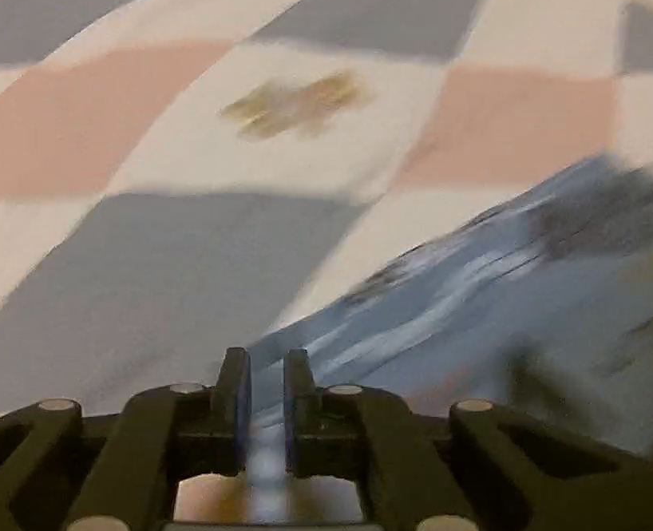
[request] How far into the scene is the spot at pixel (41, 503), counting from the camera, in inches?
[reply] Roughly 2.6 inches
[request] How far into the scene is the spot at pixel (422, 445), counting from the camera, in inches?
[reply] Roughly 3.3 inches
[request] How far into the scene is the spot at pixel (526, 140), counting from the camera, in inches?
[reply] Roughly 11.0 inches
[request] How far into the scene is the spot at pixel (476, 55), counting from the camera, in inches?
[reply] Roughly 12.7 inches
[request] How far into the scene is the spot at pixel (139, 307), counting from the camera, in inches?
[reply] Roughly 7.8 inches
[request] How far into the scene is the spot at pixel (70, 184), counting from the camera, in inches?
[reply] Roughly 9.1 inches
